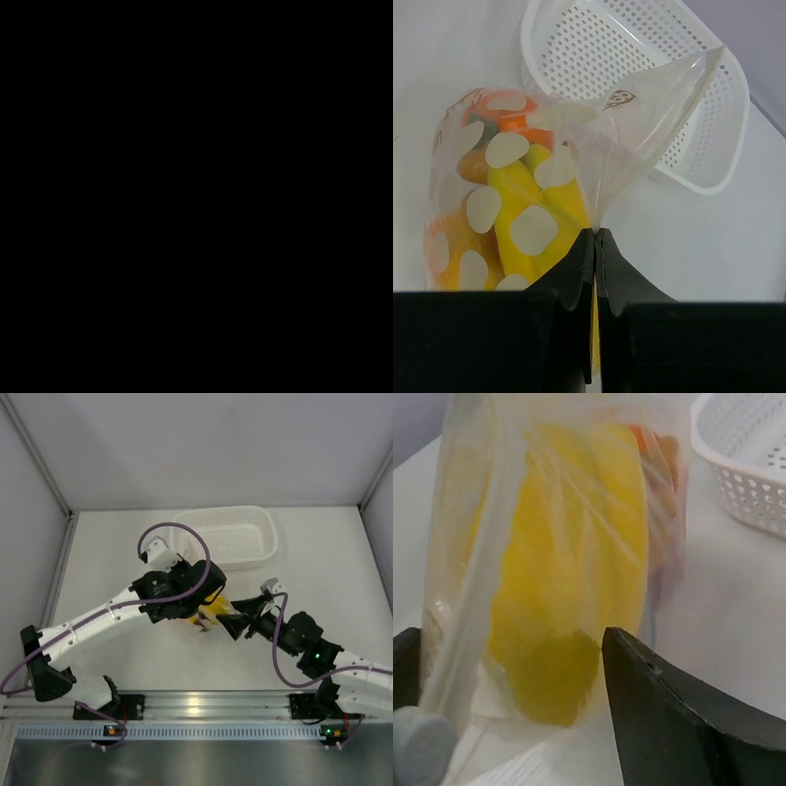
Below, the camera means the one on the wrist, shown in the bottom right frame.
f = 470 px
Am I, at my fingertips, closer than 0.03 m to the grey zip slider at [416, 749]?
No
